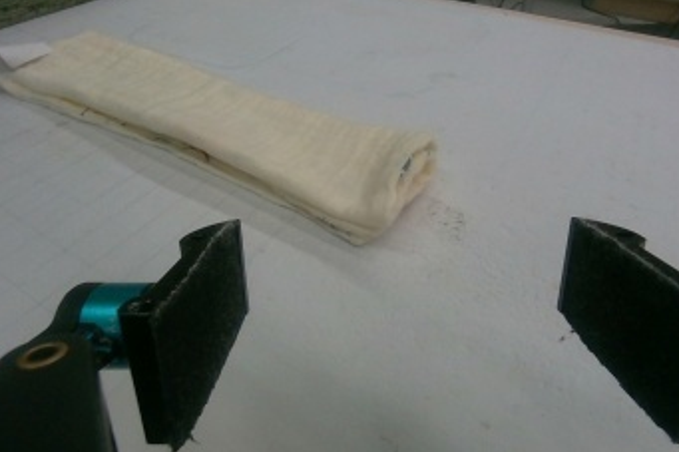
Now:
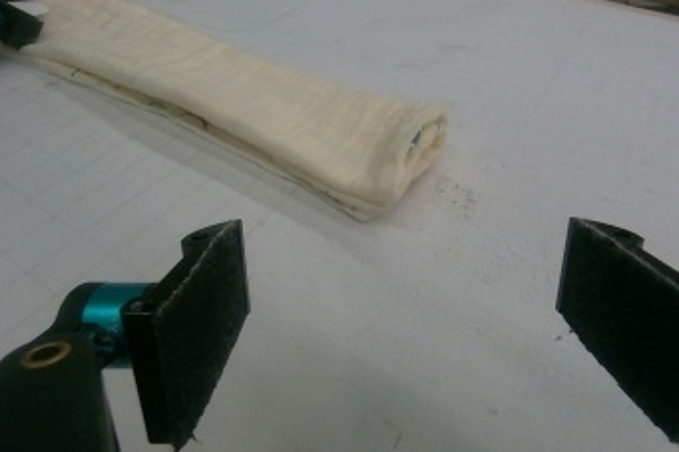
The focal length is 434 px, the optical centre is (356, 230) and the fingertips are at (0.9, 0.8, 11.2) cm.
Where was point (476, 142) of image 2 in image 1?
[466, 166]
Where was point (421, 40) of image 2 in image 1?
[412, 70]
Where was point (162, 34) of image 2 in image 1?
[166, 73]
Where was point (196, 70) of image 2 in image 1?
[198, 106]
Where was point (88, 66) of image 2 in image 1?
[97, 106]
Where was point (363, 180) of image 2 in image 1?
[358, 206]
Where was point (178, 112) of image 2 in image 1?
[181, 146]
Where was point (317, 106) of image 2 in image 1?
[313, 137]
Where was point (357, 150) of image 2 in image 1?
[352, 178]
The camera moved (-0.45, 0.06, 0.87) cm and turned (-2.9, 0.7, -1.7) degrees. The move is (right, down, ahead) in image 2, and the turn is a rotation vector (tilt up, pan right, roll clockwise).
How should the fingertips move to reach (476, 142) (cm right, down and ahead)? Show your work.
In image 1: (466, 166)
Lens distortion: small, but the shift is too small to rely on once the turn is undone
Depth by eye ≈ 23.4 cm
Right of the camera = (x - centre x) × depth / focal length = (476 - 356) × 23.4 / 434 = 6.5 cm
Down from the camera = (y - centre y) × depth / focal length = (142 - 230) × 23.4 / 434 = -4.7 cm
Offset = (right, down, depth) - fingertips = (6.5, -4.7, 23.4) - (0.9, 0.8, 11.2) = (5.6, -5.5, 12.2) cm
Between the fingers? no
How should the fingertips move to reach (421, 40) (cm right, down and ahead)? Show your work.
In image 1: (412, 70)
Lens distortion: small
With the camera's turn undone = (412, 70) rotated by (2.9, -0.7, 1.7) degrees = (413, 47)
Parallax in x = 413 - 421 = -8 px, too small to triangulate
Depth by eye ≈ 31.3 cm
Right of the camera = (x - centre x) × depth / focal length = (421 - 356) × 31.3 / 434 = 4.7 cm
Down from the camera = (y - centre y) × depth / focal length = (40 - 230) × 31.3 / 434 = -13.7 cm
Offset = (right, down, depth) - fingertips = (4.7, -13.7, 31.3) - (0.9, 0.8, 11.2) = (3.8, -14.5, 20.1) cm
Between the fingers? no
